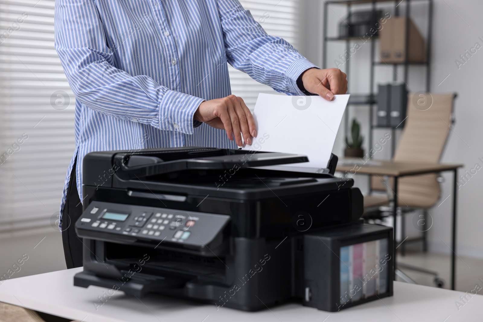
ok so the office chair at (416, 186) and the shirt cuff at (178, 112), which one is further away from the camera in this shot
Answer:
The office chair, I'd say.
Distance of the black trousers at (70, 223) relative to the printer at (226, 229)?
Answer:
Just about 0.64 metres.
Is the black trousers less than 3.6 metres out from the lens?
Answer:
yes
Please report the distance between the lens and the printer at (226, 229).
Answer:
1.44 metres, roughly.
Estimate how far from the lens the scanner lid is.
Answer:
Close to 1.51 metres.
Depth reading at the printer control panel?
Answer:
1.49 metres or so.
